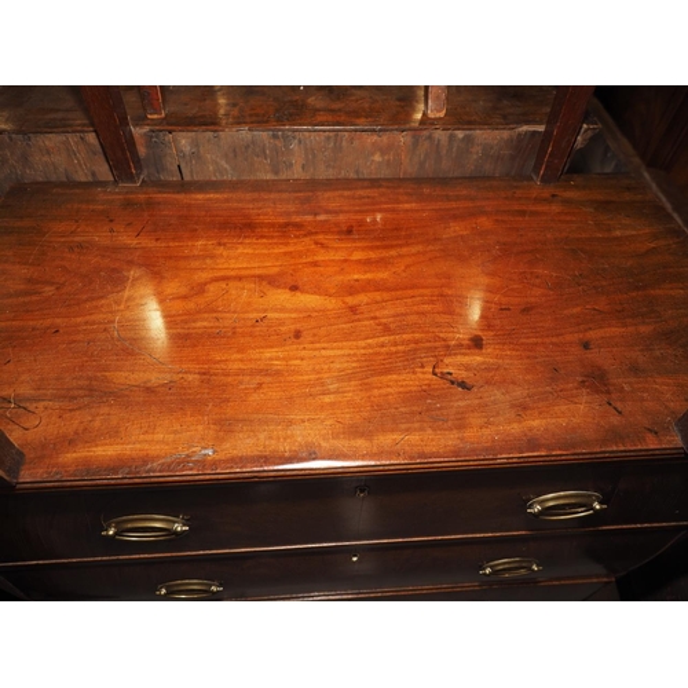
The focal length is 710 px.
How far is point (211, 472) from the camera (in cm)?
80.6
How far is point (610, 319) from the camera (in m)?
0.935
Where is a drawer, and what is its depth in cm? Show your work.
Position in the image: (350, 570)
Edge pixels: (19, 586), (674, 537)
Size in pixels = sqrt((674 - 19)**2 + (586 - 537)**2) = 657 px
Real size ~ 97.0 cm
Distance = focal length * real size / size in pixels = 710 * 97.0 / 657 = 104.8 cm
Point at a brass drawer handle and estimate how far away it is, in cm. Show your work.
Position in the image: (146, 527)
Edge pixels: (103, 530), (187, 526)
Size in pixels = sqrt((187 - 103)**2 + (530 - 526)**2) = 84 px
Real size ~ 10.6 cm
Distance = focal length * real size / size in pixels = 710 * 10.6 / 84 = 89.6 cm
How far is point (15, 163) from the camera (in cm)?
111.1
